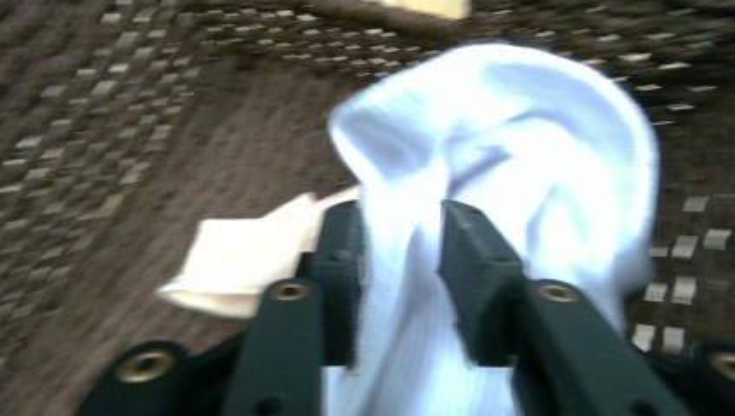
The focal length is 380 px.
Between the spot at pixel column 162, row 144 and the white cloth @ column 520, row 163, the one closer to the camera is the white cloth @ column 520, row 163.
The 3D distance between the spot at pixel column 673, row 331 and the white cloth @ column 520, row 163 comes to 12.2cm.
Of the spot at pixel column 30, row 364 and the spot at pixel column 673, row 331, the one sitting further away is the spot at pixel column 30, row 364.
Going straight from the spot at pixel column 189, row 127 to the spot at pixel column 333, row 51 covers 10.7cm.
The vector from the spot at pixel column 591, row 165 to the spot at pixel column 162, row 144 has a length of 23.5cm.
The spot at pixel column 591, row 165 is at a depth of 11.3cm.
Looking through the camera, the spot at pixel column 333, row 51 is about 19.8cm away.
